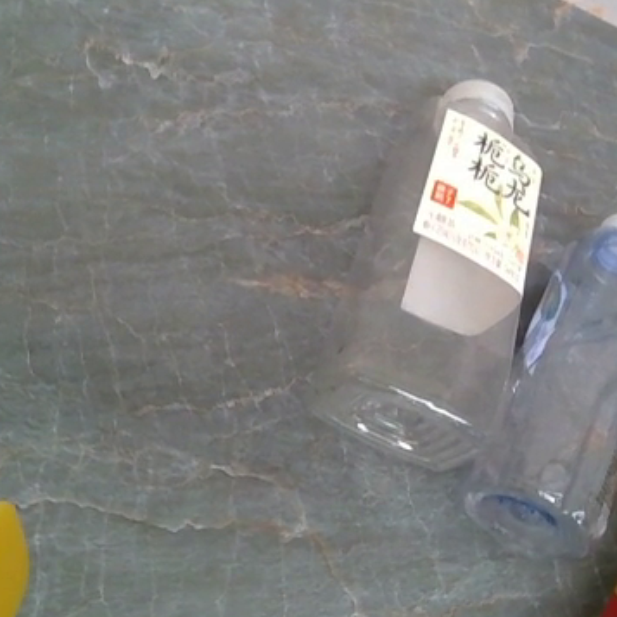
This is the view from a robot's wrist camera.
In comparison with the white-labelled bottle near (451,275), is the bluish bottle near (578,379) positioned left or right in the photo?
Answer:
right
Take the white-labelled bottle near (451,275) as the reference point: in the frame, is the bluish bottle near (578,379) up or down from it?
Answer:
down
